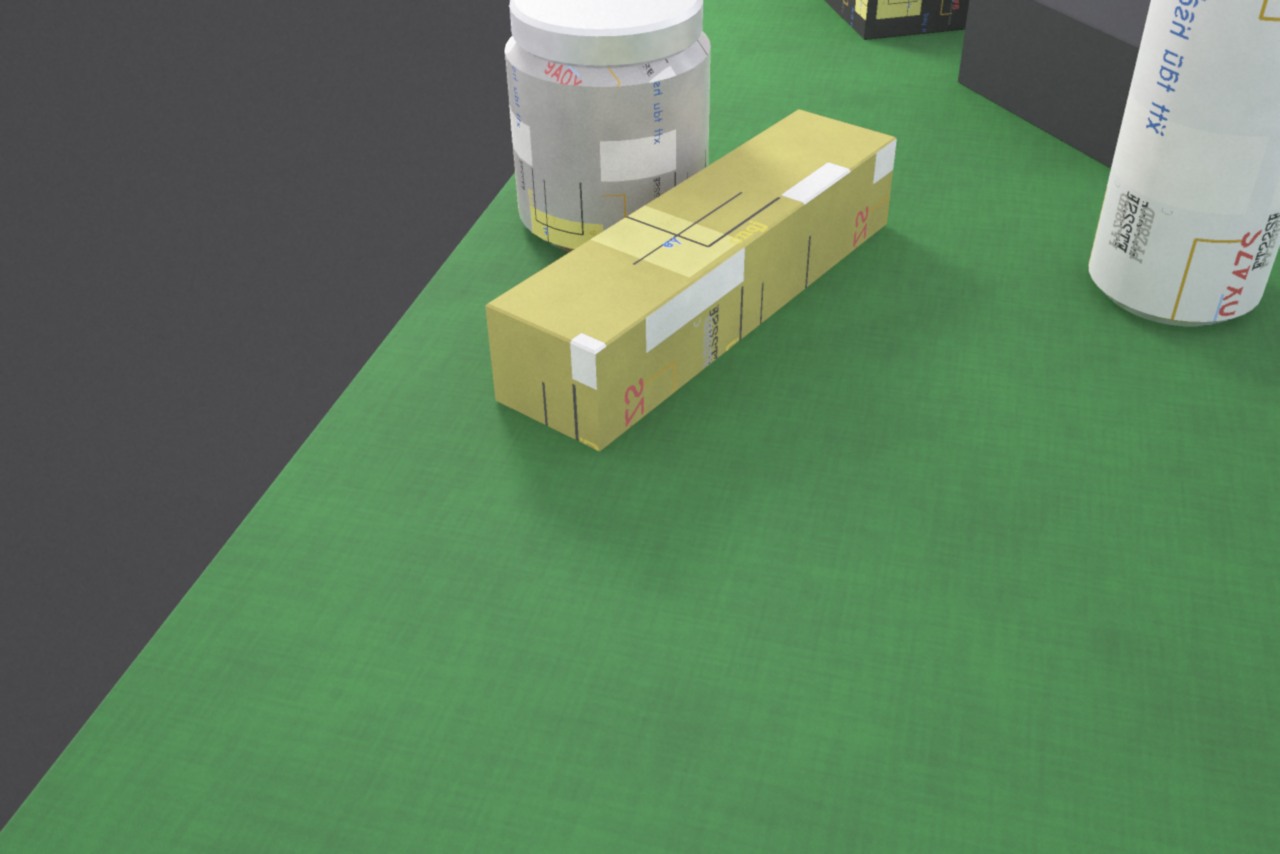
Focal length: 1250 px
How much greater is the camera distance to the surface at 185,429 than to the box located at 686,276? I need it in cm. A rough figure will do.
155 cm

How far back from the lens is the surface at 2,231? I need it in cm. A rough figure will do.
249 cm

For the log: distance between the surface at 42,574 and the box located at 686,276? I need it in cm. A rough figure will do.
156 cm

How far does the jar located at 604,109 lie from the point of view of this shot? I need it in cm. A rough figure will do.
47 cm

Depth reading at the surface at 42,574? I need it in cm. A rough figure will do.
172 cm

